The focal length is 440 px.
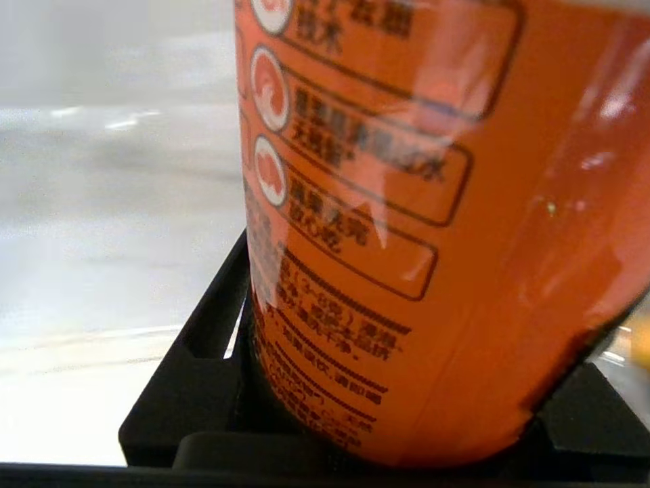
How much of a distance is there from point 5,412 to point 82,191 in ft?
0.979

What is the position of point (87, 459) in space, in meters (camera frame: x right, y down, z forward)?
(-0.249, 0.226, 0.455)

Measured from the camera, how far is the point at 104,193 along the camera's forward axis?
0.380m

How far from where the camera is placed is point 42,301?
456 mm

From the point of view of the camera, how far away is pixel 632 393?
561 millimetres

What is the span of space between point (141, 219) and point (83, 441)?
264mm

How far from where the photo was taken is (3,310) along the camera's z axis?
0.454 metres

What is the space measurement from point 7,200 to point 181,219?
0.143 m

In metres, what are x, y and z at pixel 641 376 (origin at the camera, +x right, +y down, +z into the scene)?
(0.406, 0.170, 0.557)

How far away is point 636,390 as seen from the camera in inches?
22.15

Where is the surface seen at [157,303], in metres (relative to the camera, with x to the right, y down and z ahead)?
(-0.189, 0.068, 0.496)

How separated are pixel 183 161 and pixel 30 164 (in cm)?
11.9

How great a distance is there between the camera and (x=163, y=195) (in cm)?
39.3

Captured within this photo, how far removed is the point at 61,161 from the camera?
13.99 inches

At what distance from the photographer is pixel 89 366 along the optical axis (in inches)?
20.91

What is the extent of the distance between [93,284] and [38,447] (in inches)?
7.42

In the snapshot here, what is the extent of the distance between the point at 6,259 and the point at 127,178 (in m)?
0.150

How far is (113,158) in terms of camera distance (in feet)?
1.189
